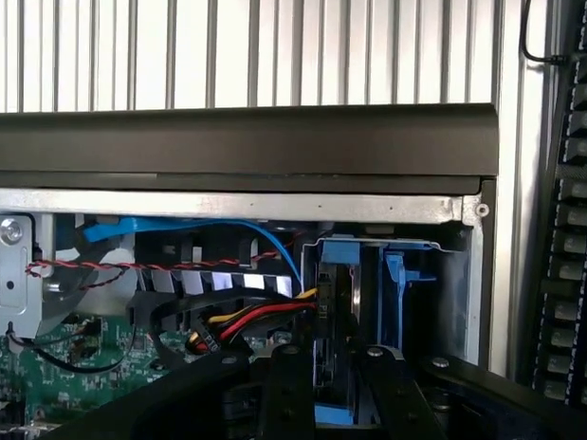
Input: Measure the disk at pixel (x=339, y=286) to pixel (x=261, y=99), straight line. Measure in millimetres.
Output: 223 mm
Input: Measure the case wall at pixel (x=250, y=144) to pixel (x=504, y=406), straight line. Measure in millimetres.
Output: 121 mm
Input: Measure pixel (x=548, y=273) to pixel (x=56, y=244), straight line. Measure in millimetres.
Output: 322 mm
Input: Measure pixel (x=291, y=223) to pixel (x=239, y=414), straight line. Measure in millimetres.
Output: 98 mm
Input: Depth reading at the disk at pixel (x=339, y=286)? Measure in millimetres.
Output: 169 mm
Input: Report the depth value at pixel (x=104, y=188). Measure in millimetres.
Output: 169 mm
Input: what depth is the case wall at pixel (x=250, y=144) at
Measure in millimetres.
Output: 154 mm
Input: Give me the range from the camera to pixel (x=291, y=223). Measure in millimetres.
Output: 179 mm
